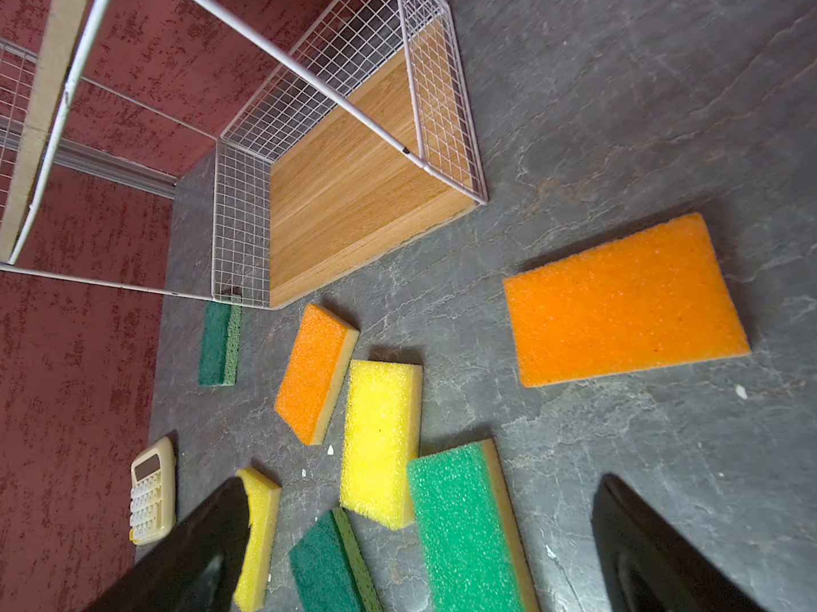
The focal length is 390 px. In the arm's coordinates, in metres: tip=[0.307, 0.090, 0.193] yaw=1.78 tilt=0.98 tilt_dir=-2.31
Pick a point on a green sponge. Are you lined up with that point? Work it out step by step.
Green sponge: pixel (343, 609)
Where the gripper would land if lowered vertically: (614, 439)
Offset right in the picture ≈ -0.214 m
Offset up in the picture ≈ -0.130 m
Picture right, in the arm's axes = (cos(yaw), sin(yaw)) = (cos(1.78), sin(1.78)) = (-0.208, 0.978)
Picture up, in the arm's axes = (-sin(yaw), cos(yaw)) = (-0.978, -0.208)
Move = offset right · picture right + offset up · picture up = -0.214 · (-0.208, 0.978) + (-0.130) · (-0.978, -0.208) = (0.172, -0.182) m
New position = tip + move = (0.307, 0.090) + (0.172, -0.182) = (0.479, -0.092) m
Distance to move = √(0.172² + (-0.182)²) = 0.250 m
Lined up (within 0.02 m)? 0.250 ≥ 0.02, so no
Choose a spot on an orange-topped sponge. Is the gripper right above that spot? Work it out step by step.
Orange-topped sponge: pixel (630, 306)
Where the gripper would land if lowered vertically: (614, 439)
Offset right in the picture ≈ 0.024 m
Offset up in the picture ≈ 0.068 m
Picture right, in the arm's axes = (cos(yaw), sin(yaw)) = (cos(1.78), sin(1.78)) = (-0.208, 0.978)
Picture up, in the arm's axes = (-sin(yaw), cos(yaw)) = (-0.978, -0.208)
Move = offset right · picture right + offset up · picture up = 0.024 · (-0.208, 0.978) + 0.068 · (-0.978, -0.208) = (-0.071, 0.009) m
New position = tip + move = (0.307, 0.090) + (-0.071, 0.009) = (0.236, 0.099) m
Distance to move = √((-0.071)² + 0.009²) = 0.072 m
Lined up (within 0.02 m)? 0.072 ≥ 0.02, so no
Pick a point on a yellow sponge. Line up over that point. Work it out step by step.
Yellow sponge: pixel (384, 385)
Where the gripper would land if lowered vertically: (614, 439)
Offset right in the picture ≈ -0.164 m
Offset up in the picture ≈ 0.033 m
Picture right, in the arm's axes = (cos(yaw), sin(yaw)) = (cos(1.78), sin(1.78)) = (-0.208, 0.978)
Picture up, in the arm's axes = (-sin(yaw), cos(yaw)) = (-0.978, -0.208)
Move = offset right · picture right + offset up · picture up = -0.164 · (-0.208, 0.978) + 0.033 · (-0.978, -0.208) = (0.002, -0.167) m
New position = tip + move = (0.307, 0.090) + (0.002, -0.167) = (0.309, -0.077) m
Distance to move = √(0.002² + (-0.167)²) = 0.167 m
Already lined up (within 0.02 m)? 0.167 ≥ 0.02, so no
